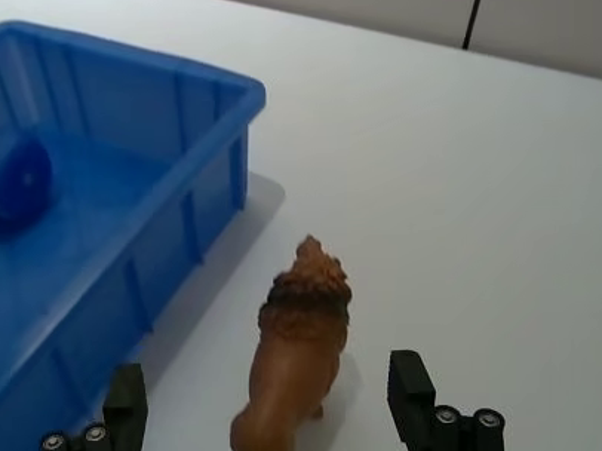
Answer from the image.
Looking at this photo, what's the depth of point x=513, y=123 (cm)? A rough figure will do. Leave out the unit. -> 41
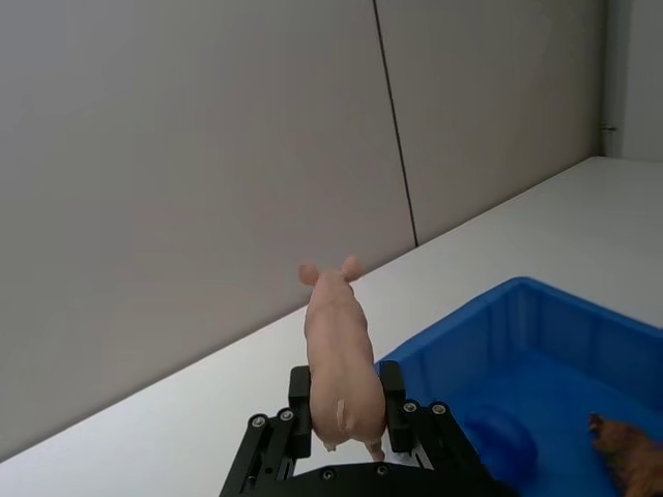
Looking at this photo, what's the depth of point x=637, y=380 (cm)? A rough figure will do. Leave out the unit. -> 29
